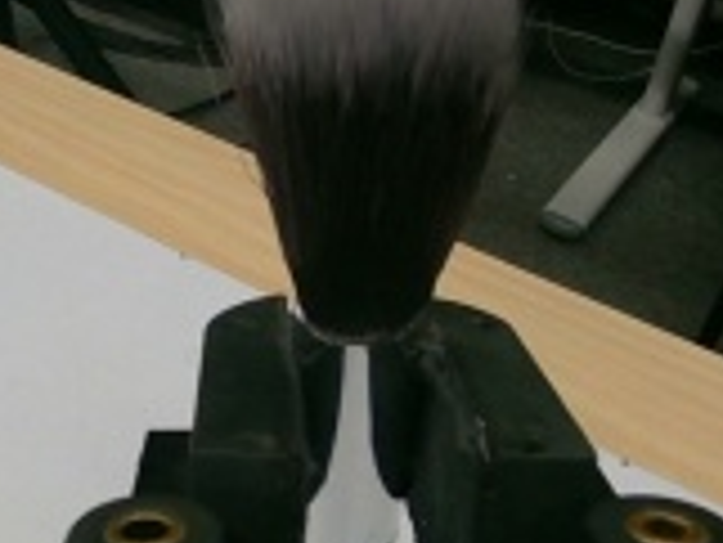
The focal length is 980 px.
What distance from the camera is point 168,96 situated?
5.418 feet

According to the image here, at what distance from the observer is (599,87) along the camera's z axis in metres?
1.826

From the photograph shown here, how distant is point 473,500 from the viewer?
0.246ft

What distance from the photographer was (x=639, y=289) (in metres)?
1.433

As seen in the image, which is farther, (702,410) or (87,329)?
(702,410)

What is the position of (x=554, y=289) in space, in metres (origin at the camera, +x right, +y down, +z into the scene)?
(0.088, 0.009, 0.461)

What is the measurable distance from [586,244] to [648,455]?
113.2 centimetres

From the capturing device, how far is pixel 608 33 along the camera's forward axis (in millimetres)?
1978

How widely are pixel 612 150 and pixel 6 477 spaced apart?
141.1 cm

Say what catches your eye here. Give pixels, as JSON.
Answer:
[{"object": "fluffy dark-bristled makeup brush", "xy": [365, 100]}]

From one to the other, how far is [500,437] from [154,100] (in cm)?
162.8

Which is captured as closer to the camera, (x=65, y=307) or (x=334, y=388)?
(x=334, y=388)

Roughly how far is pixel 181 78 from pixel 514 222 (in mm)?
632

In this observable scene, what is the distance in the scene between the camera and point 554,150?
1.675 metres

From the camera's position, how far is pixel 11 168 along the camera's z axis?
0.459 metres

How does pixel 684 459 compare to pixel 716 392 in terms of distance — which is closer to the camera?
pixel 684 459

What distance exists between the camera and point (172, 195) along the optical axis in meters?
0.484

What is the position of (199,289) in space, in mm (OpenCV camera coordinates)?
(-69, 8, 409)
